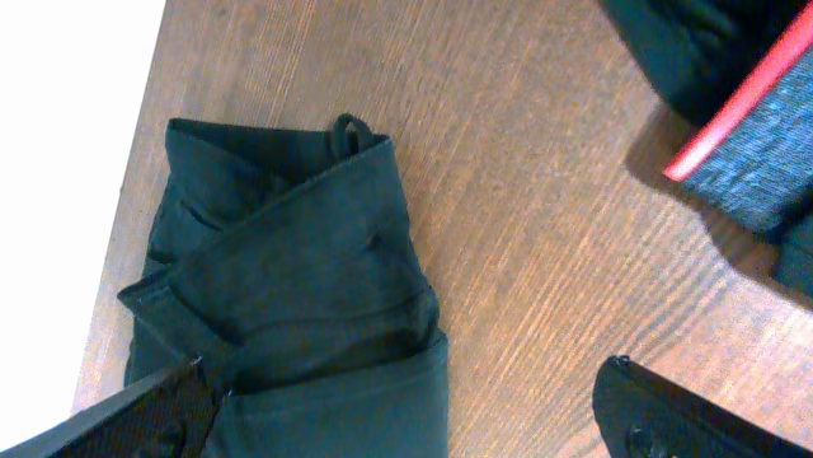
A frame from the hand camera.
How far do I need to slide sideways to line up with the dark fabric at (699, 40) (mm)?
128mm right or so.

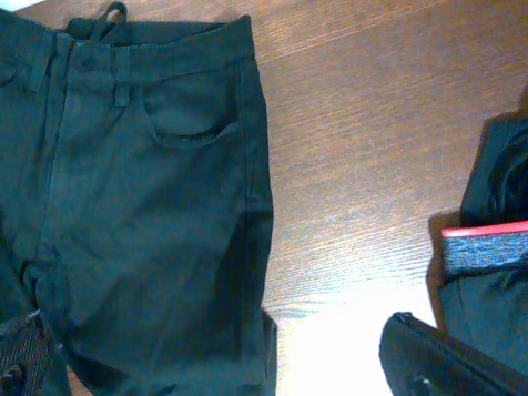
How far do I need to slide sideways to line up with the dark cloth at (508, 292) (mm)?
276mm right or so.

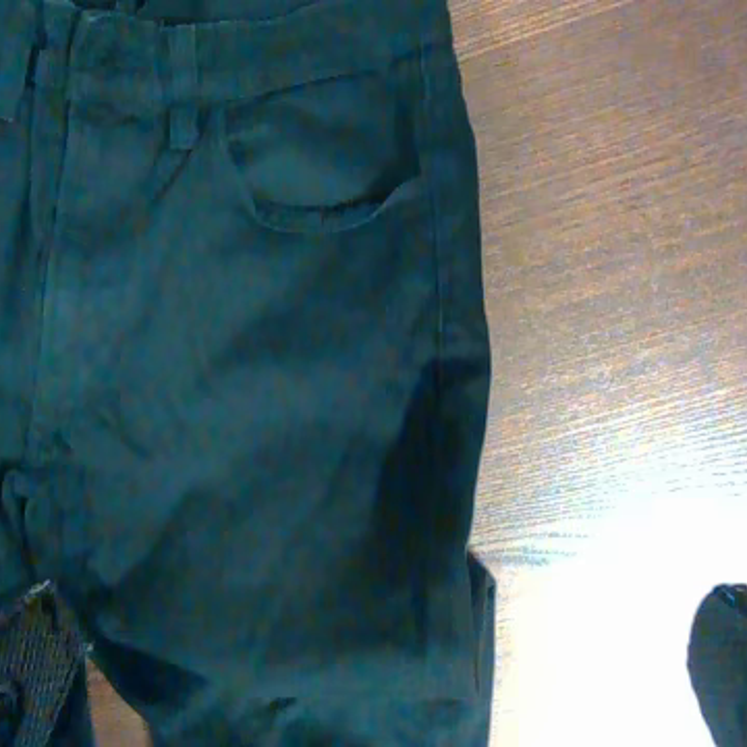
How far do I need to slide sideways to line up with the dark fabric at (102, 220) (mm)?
146mm left or so.

